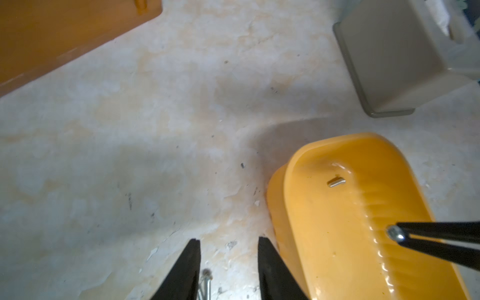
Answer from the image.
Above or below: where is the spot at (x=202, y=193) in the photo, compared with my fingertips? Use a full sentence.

In the photo, the spot at (x=202, y=193) is above the fingertips.

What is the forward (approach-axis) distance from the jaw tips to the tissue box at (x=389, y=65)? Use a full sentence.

The along-axis distance from the fingertips to the tissue box at (x=389, y=65) works out to 21.8 centimetres.

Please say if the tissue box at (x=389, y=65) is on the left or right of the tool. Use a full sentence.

The tissue box at (x=389, y=65) lies to the gripper's right.

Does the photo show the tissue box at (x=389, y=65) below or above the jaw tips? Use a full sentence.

The tissue box at (x=389, y=65) appears above the jaw tips in the photo.

